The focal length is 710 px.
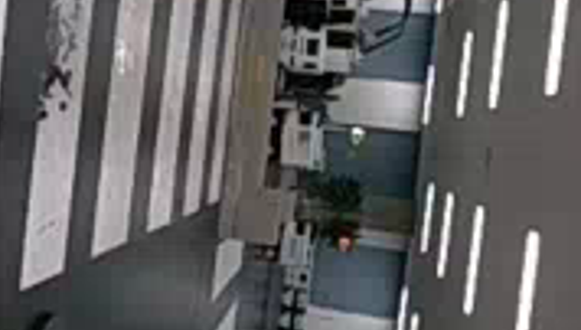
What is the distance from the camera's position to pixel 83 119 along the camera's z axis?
9.305 ft

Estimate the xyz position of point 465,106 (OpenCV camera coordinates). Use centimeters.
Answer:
(223.2, -79.1, 999.6)

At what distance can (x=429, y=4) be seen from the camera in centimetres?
1230.7

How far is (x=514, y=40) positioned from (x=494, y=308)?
9.097 feet

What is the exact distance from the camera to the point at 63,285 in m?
2.848

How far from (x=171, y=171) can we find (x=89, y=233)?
144.7 centimetres

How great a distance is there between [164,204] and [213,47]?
4.777 feet

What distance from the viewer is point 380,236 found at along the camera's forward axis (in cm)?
1254.8

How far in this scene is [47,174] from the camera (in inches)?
100.26

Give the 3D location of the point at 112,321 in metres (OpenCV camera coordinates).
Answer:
(-0.917, 0.809, 3.581)

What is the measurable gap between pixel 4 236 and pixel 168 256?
241.3 cm

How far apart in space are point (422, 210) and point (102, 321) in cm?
928.0

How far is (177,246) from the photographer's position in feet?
16.102

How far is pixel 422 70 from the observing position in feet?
40.482

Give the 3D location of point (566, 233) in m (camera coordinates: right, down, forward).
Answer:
(1.936, 0.487, 5.636)

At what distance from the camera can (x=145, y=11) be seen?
11.445ft

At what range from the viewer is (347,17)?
380.79 inches
